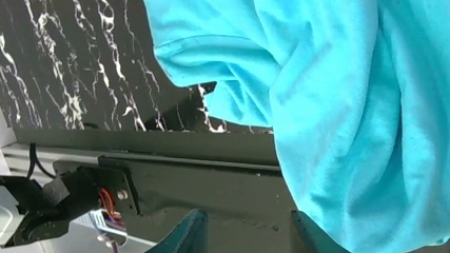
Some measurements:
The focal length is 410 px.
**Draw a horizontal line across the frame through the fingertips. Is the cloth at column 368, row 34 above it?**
Yes.

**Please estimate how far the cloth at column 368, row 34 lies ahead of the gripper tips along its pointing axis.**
13.9 centimeters.

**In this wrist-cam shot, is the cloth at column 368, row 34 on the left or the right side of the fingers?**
Easy: right.

